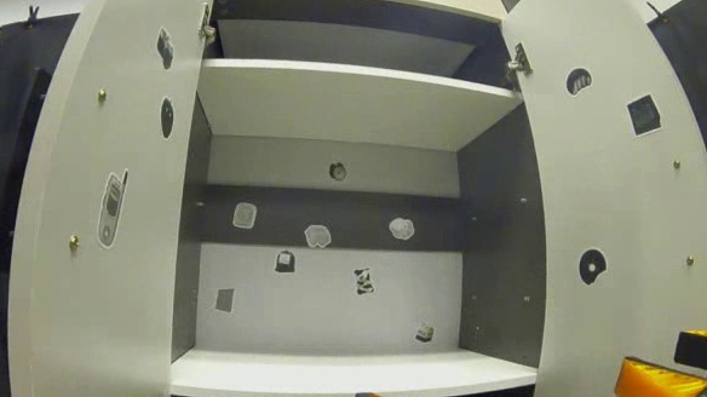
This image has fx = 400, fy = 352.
the shoe cabinet @ 337,111 or the point at 528,18 nearer camera: the point at 528,18
distance camera to the point at 28,5: 990 mm
farther-by the point at 266,327 vs the point at 591,253: 277 mm
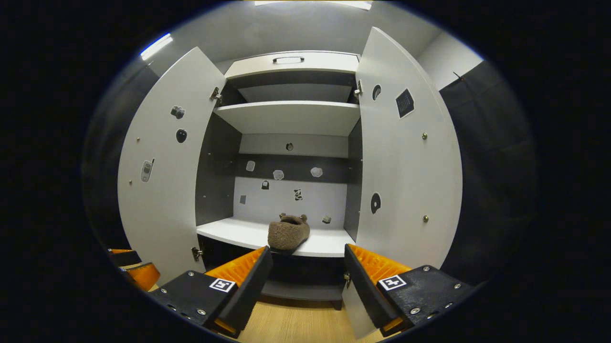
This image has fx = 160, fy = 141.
the point at 249,70 or the point at 336,179 nearer camera: the point at 249,70
distance camera to the cabinet shelf @ 229,230: 432 mm
farther-by the point at 208,197 vs the point at 211,233: 90 mm
